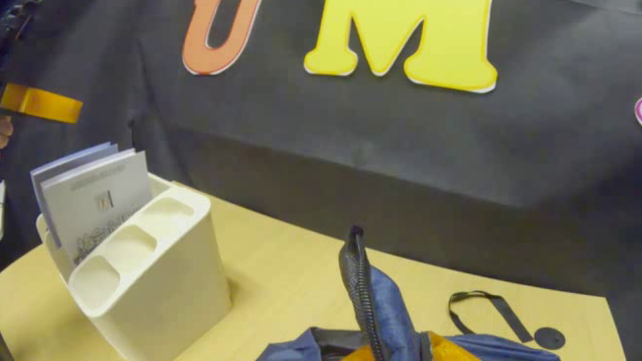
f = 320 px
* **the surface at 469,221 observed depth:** 0.457 metres
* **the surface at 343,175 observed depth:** 0.563 metres
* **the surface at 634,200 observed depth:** 0.281 metres
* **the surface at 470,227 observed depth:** 0.460 metres
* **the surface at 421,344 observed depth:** 0.115 metres
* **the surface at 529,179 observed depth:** 0.380 metres
